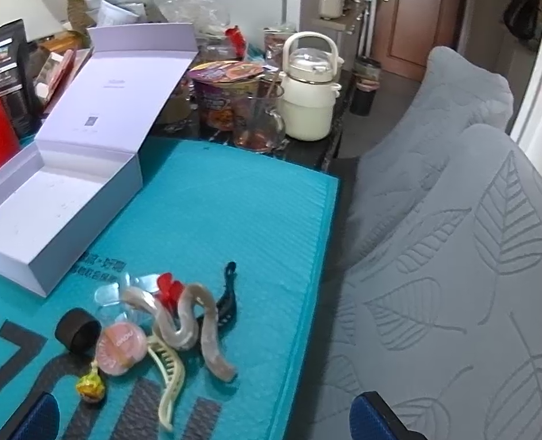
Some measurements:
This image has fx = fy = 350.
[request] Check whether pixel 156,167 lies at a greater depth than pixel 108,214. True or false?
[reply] True.
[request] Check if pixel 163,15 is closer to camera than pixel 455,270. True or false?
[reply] False.
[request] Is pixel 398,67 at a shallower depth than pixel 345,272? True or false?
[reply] False.
